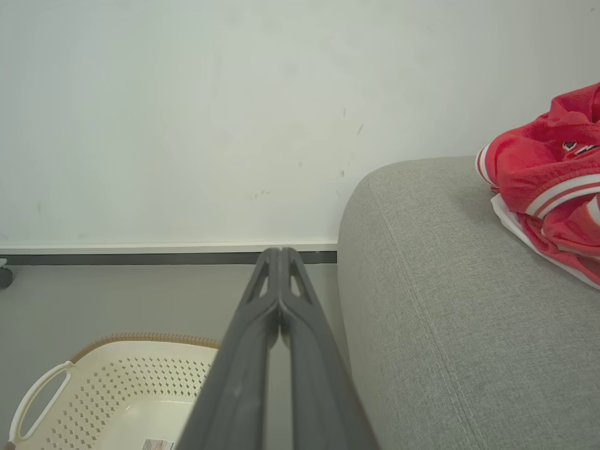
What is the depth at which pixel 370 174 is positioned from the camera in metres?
0.518

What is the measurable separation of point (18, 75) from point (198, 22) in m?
0.395

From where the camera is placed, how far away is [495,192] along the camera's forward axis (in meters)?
0.369

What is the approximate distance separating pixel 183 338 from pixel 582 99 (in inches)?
22.13

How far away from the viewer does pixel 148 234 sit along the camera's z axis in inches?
31.03

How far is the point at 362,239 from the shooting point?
42.5 cm

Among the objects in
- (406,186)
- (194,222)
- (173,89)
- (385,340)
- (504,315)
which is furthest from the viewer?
(194,222)

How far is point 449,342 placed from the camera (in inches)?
9.31

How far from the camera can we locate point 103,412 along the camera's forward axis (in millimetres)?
469

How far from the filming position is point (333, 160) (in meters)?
0.670

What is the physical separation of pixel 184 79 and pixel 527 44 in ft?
2.034

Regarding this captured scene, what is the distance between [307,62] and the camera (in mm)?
573

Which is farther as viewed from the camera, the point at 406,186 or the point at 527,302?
the point at 406,186

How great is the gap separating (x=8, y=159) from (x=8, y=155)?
13mm

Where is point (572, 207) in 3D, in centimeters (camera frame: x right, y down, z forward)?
(22.1, -1.4, 24.7)

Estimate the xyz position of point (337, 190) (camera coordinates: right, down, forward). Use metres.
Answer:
(0.084, -0.079, 0.705)

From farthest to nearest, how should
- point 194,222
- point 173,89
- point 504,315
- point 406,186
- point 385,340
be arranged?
point 194,222 → point 173,89 → point 406,186 → point 385,340 → point 504,315

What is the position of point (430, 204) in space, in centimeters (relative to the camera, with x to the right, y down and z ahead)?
(15.9, -2.5, 37.9)

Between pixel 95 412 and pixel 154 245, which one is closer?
pixel 95 412

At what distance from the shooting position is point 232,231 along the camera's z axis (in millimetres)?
774

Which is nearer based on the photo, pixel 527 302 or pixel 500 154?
pixel 527 302

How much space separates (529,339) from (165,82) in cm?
67.8

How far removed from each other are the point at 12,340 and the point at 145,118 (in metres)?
0.597
